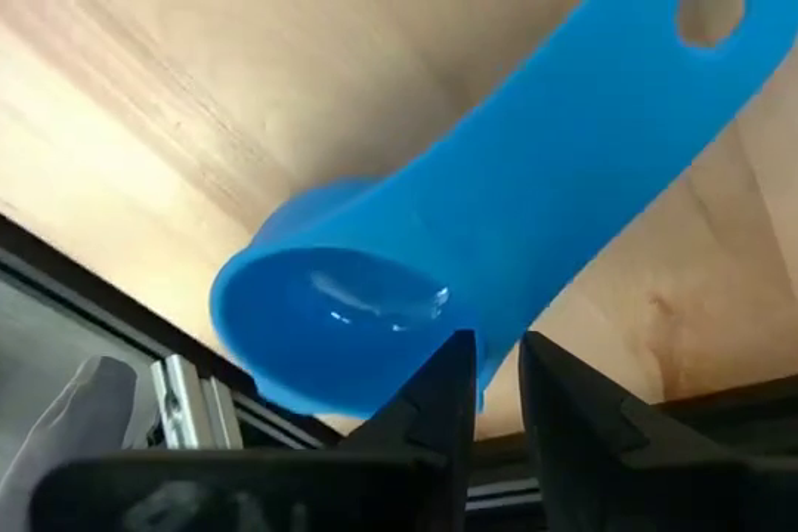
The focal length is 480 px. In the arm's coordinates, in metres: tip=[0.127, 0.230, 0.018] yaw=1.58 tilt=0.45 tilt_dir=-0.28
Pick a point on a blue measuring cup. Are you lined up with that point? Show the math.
Blue measuring cup: pixel (470, 237)
Where the gripper would land: (508, 241)
Offset right in the image ≈ -0.008 m
Offset up in the image ≈ 0.027 m
Image right, in the arm's axes = (cos(yaw), sin(yaw)) = (cos(1.58), sin(1.58)) = (-0.009, 1.000)
Image up, in the arm's axes = (-sin(yaw), cos(yaw)) = (-1.000, -0.009)
Move = offset right * image right + offset up * image up = -0.008 * (-0.009, 1.000) + 0.027 * (-1.000, -0.009) = (-0.027, -0.008) m
Goal = tip + move = (0.127, 0.230) + (-0.027, -0.008) = (0.100, 0.222) m
Distance to move = sqrt((-0.027)^2 + (-0.008)^2) = 0.028 m
Lined up (within 0.02 m)? 0.028 >= 0.02, so no
